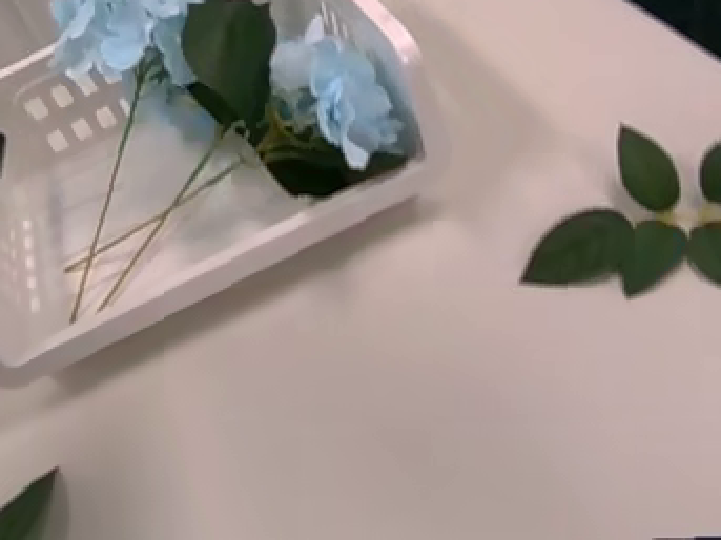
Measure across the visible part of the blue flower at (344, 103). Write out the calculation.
Physical size ≈ 10.6 cm
Edge pixels: (277, 48), (395, 145)
Size in pixels = √((395 - 277)² + (145 - 48)²) = 153 px
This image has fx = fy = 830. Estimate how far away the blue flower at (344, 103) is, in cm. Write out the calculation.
Depth = focal length × physical size / size in pixels = 830 × 10.6 / 153 = 57.5 cm
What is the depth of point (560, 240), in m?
0.524
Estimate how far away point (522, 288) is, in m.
0.519
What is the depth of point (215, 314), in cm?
59.2
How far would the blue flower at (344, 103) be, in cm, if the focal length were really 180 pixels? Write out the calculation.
Depth = focal length × physical size / size in pixels = 180 × 10.6 / 153 = 12.5 cm
